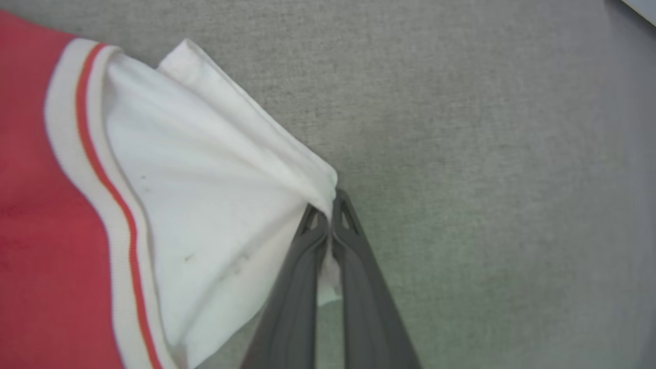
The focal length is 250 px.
Pixel [431, 279] and the white sleeve seen at [205, 169] sit about 109mm from each other.
In this image, the depth of the white sleeve seen at [205, 169] is roughly 107mm.
The picture puts pixel [505, 249] at a depth of 113mm.
The range from the camera to pixel [516, 129] is 117mm.
Pixel [368, 72] appears at a camera distance of 113mm.
